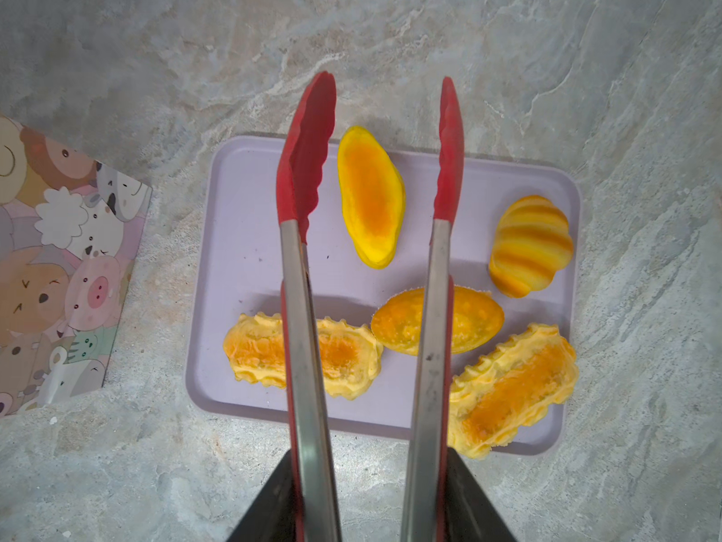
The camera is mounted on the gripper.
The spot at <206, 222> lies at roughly 32.2 cm from the camera.
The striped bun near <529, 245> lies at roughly 26.8 cm from the camera.
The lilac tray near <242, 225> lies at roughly 32.9 cm from the camera.
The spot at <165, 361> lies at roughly 32.1 cm from the camera.
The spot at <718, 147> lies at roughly 31.2 cm from the camera.
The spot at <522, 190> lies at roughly 31.7 cm from the camera.
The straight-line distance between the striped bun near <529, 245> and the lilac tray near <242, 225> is 28.4 cm.
